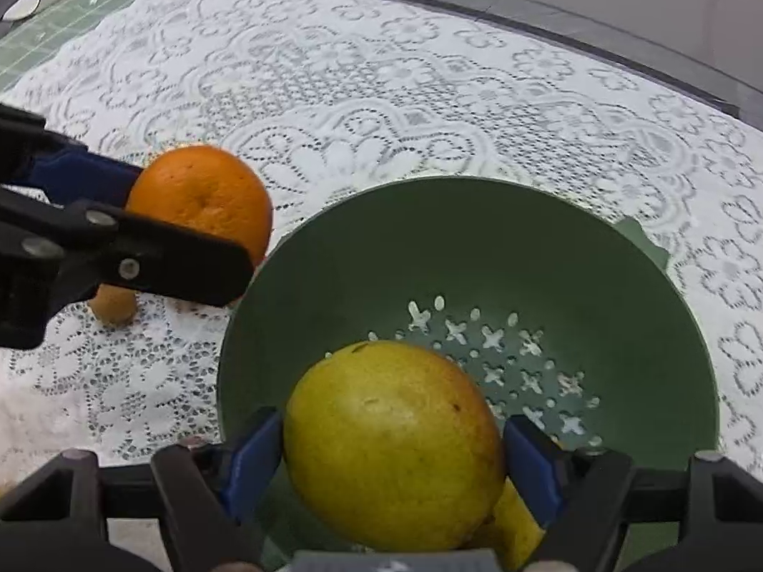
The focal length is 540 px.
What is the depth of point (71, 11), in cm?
57.2
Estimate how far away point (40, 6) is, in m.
1.095
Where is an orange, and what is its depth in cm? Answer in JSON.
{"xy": [203, 204], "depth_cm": 14.0}
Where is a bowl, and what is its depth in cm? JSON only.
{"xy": [475, 243], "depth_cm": 27.2}
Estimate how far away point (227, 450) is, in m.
0.106
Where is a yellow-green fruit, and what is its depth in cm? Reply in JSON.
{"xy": [396, 447], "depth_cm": 12.1}
